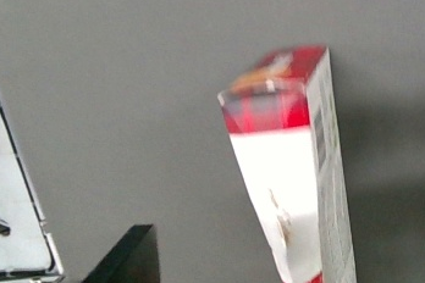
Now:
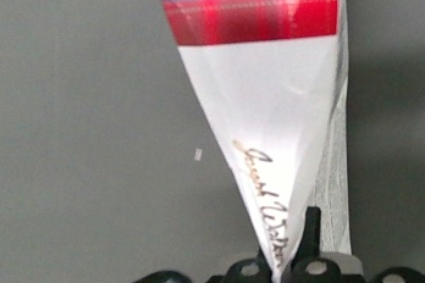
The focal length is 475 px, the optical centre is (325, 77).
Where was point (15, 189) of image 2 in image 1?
[121, 179]
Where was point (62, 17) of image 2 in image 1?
[163, 49]
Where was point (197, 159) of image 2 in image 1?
hidden
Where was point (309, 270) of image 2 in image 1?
on the gripper
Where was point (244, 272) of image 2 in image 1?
on the gripper
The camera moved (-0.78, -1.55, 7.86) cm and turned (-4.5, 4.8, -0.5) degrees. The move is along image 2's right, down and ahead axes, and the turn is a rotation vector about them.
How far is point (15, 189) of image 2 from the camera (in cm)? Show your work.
Same point in image 1: (121, 179)
Lens distortion: small
Corrected for the turn = (121, 179) rotated by (4.5, -4.8, 0.5) degrees = (74, 142)
Disparity in x = 74 − 15 = 59 px
Pixels from centre = 74 − 325 = -251 px
Depth = (focal length × move right − pixels from centre × move ahead) ÷ disparity = (475 × (-0.78) − (-251) × 7.86) ÷ 59 = (-370.5 − (-1972.86)) ÷ 59 = 1602.36 ÷ 59 = 27.2 cm
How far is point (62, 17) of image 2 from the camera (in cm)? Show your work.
Same point in image 1: (163, 49)
Lens distortion: small
Corrected for the turn = (163, 49) rotated by (4.5, -4.8, 0.5) degrees = (116, 8)
Disparity in x = 116 − 62 = 54 px
Pixels from centre = 116 − 325 = -209 px
Depth = (focal length × move right − pixels from centre × move ahead) ÷ disparity = (475 × (-0.78) − (-209) × 7.86) ÷ 54 = (-370.5 − (-1642.74)) ÷ 54 = 1272.24 ÷ 54 = 23.6 cm
